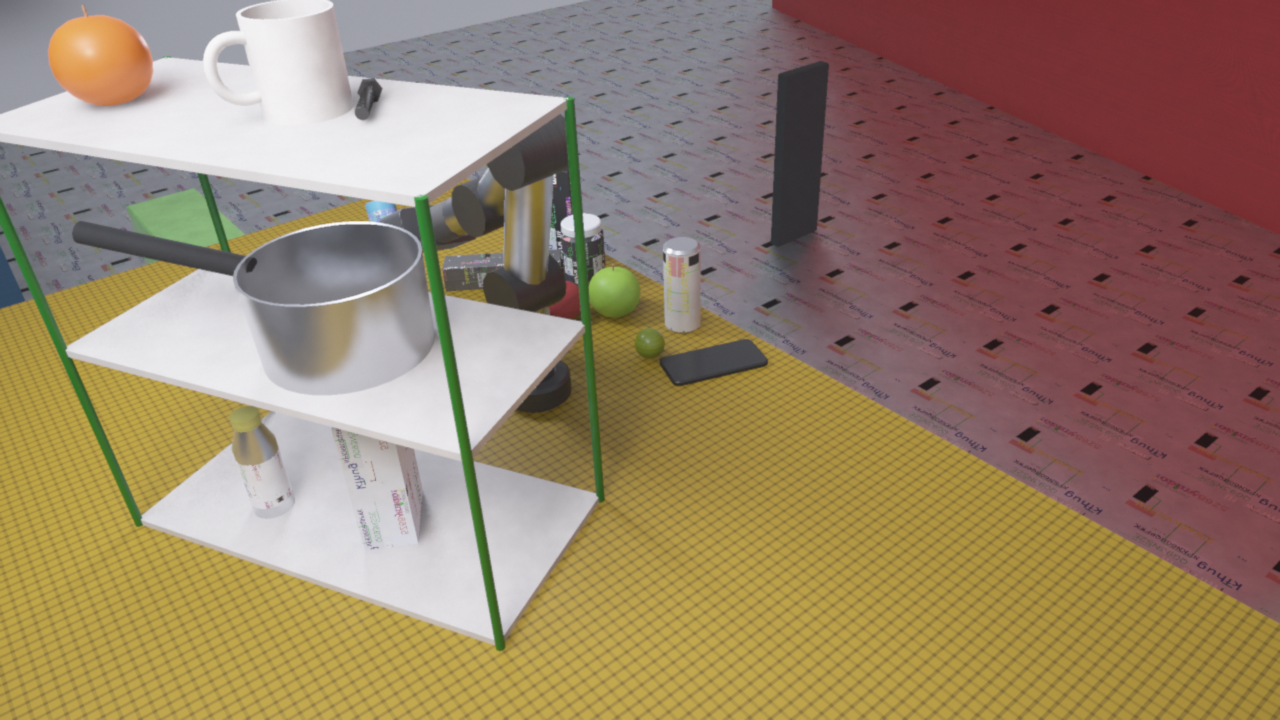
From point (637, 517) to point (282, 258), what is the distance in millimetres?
463

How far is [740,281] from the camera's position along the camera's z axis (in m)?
3.000

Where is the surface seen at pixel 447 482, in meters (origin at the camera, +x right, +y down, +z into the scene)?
(-0.226, 0.144, 1.096)

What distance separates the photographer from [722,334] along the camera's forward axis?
136.3cm

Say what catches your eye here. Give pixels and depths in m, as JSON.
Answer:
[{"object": "bolt", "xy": [367, 97], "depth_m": 0.794}, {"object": "phone", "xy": [713, 362], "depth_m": 1.288}]

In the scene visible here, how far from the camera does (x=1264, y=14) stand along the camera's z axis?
118.70 inches

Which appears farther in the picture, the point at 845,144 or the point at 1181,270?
the point at 845,144

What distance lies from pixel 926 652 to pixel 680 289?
2.036 feet

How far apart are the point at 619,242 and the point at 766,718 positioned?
2.557m

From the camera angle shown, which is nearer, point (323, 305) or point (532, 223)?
point (323, 305)

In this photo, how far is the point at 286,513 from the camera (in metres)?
1.061

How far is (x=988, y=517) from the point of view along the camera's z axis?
1.025m

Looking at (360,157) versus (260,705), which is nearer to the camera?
(360,157)

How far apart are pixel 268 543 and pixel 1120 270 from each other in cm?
278.6

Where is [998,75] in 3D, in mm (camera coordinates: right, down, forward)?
(1622, -1287, 4230)

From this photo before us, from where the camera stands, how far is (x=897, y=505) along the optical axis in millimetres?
1047

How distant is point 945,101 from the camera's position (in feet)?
14.426

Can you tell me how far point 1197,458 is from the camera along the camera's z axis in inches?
86.45
